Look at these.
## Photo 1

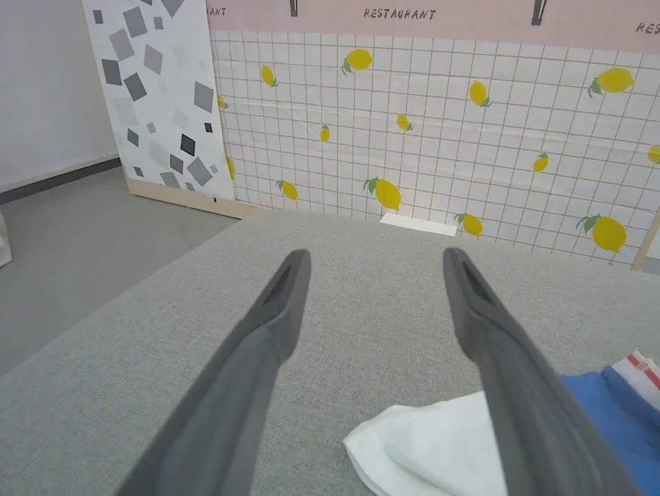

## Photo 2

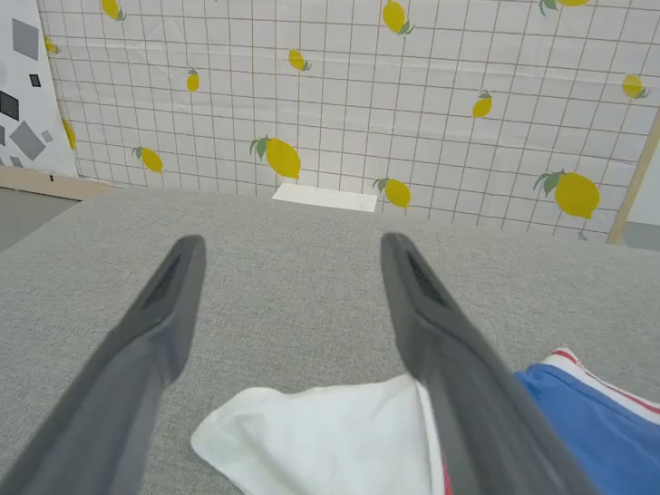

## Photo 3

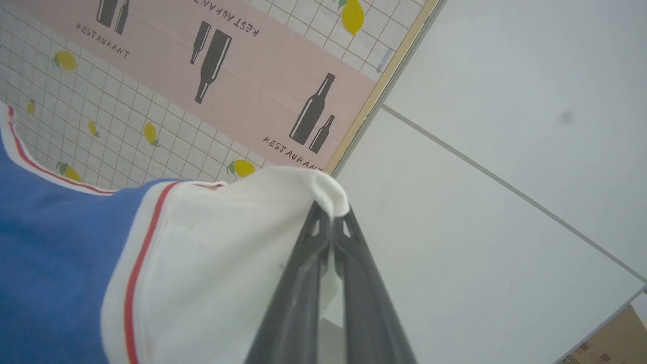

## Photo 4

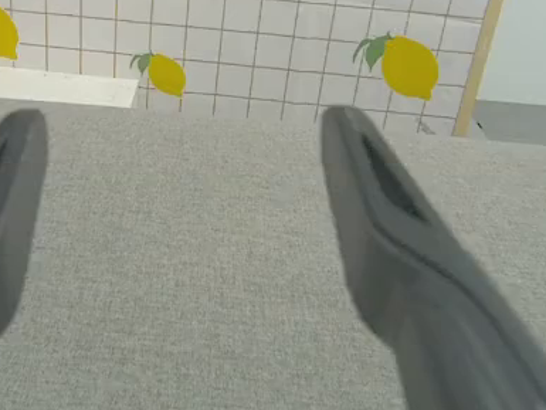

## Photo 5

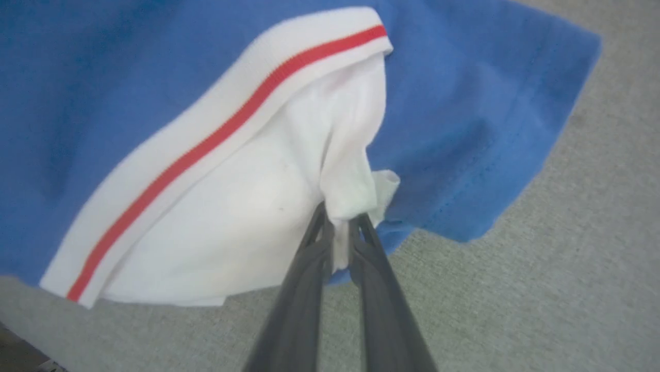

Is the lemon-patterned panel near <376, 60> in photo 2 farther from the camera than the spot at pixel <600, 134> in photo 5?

yes

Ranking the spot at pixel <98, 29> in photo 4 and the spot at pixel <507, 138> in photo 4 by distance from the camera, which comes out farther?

spot at pixel <507, 138> in photo 4

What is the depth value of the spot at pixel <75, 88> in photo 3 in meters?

0.691

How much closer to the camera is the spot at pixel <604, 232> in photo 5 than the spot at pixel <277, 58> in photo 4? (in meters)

0.861

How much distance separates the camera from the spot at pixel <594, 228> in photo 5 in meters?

0.106

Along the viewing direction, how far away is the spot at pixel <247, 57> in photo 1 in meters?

0.977

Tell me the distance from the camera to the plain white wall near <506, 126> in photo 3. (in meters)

0.763

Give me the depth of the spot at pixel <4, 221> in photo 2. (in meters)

1.060

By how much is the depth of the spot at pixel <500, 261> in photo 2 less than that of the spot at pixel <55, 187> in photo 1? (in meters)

1.238

